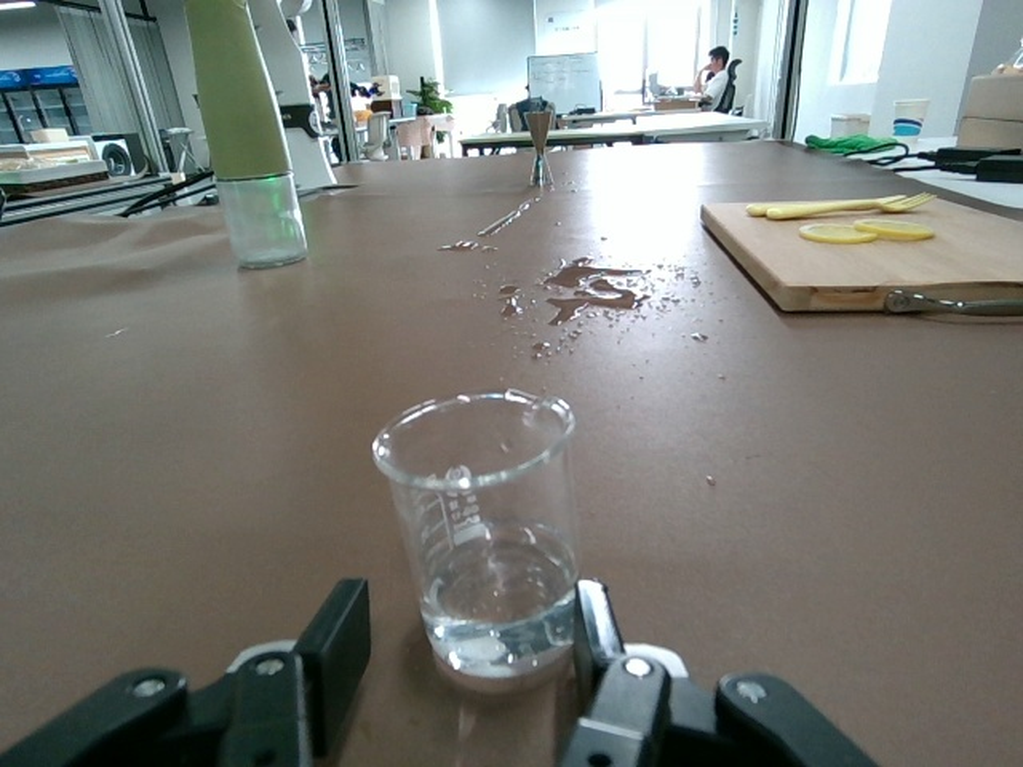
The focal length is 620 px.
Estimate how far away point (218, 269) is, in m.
0.604
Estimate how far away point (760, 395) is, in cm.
29.0
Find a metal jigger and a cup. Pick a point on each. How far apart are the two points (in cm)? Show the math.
Metal jigger: at (537, 120), depth ≈ 101.7 cm
Cup: at (473, 464), depth ≈ 17.1 cm
Difference across the image ≈ 46.2 cm
Depth difference = 101.7 − 17.1 = 84.6 cm
Straight-line distance = √(difference across the image² + depth difference²) = √(46.2² + 84.6²) = 96.4 cm
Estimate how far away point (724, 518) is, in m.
0.207
